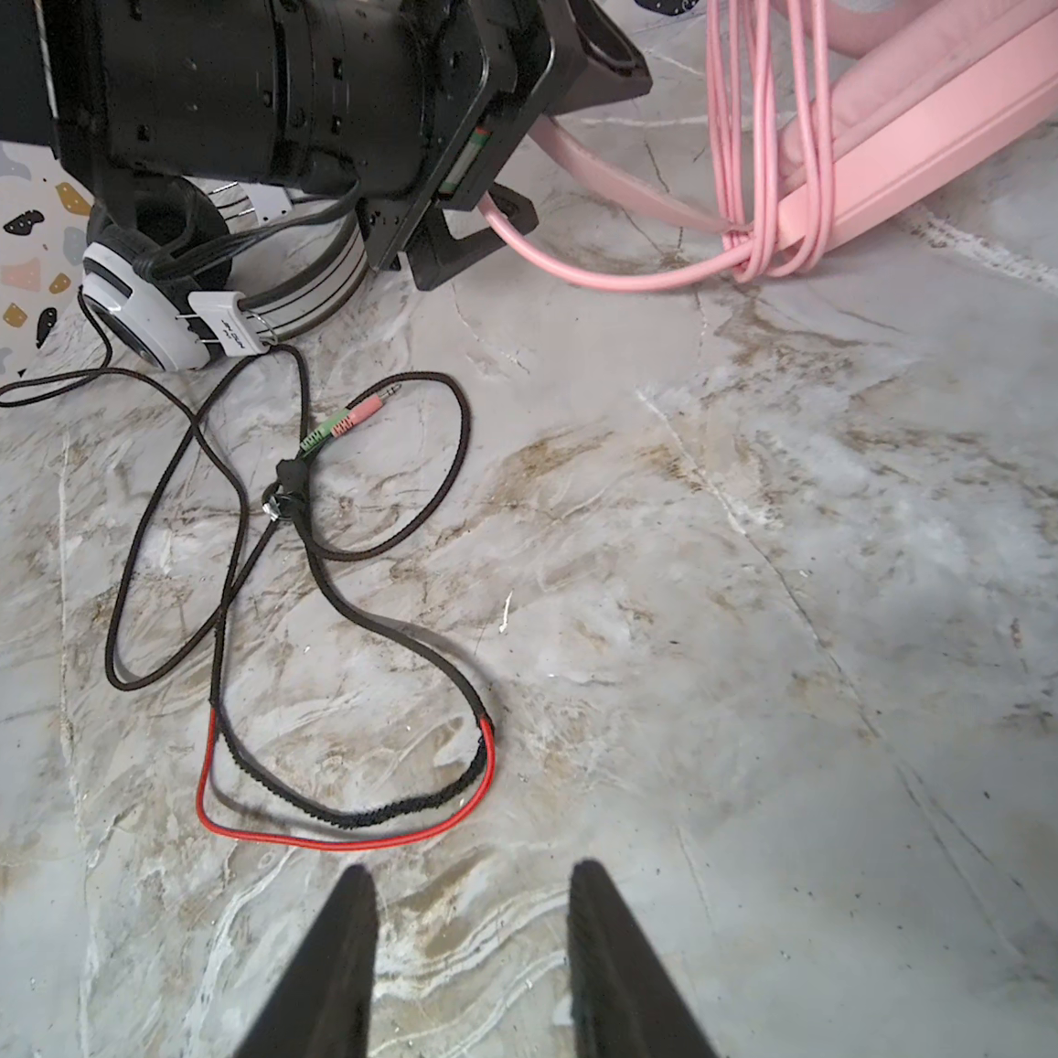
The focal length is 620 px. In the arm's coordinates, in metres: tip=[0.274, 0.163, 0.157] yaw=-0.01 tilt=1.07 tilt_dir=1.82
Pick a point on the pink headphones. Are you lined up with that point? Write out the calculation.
Pink headphones: pixel (970, 70)
Where the gripper would land if it went straight down: (649, 920)
Gap right in the picture ~ 0.158 m
Gap up in the picture ~ 0.230 m
Picture right, in the arm's axes = (cos(yaw), sin(yaw)) = (cos(-0.01), sin(-0.01)) = (1.000, -0.010)
Picture up, in the arm's axes = (-sin(yaw), cos(yaw)) = (0.010, 1.000)
Move = gap right * picture right + gap up * picture up = 0.158 * (1.000, -0.010) + 0.230 * (0.010, 1.000) = (0.160, 0.228) m
Goal = tip + move = (0.274, 0.163) + (0.160, 0.228) = (0.434, 0.391) m
Distance to move = sqrt(0.160**2 + 0.228**2) = 0.279 m
Lined up (within 0.02 m)? 0.279 >= 0.02, so no
